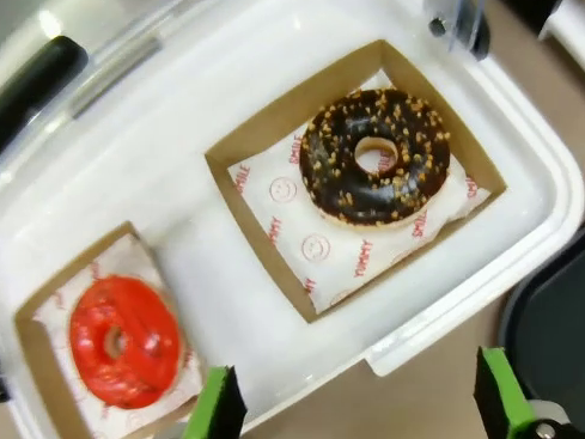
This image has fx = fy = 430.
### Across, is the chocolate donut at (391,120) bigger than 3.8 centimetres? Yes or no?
Yes

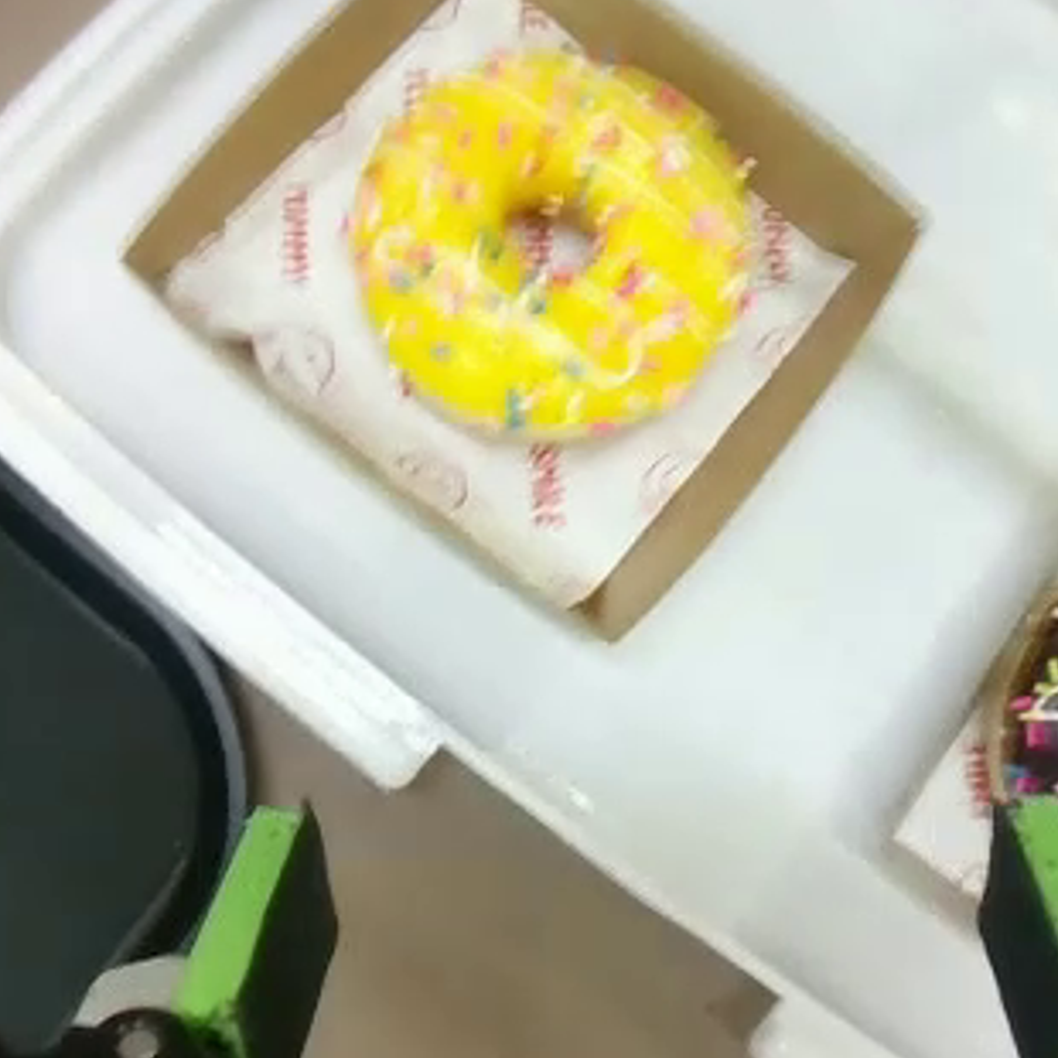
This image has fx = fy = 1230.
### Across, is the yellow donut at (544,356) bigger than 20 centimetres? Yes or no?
No

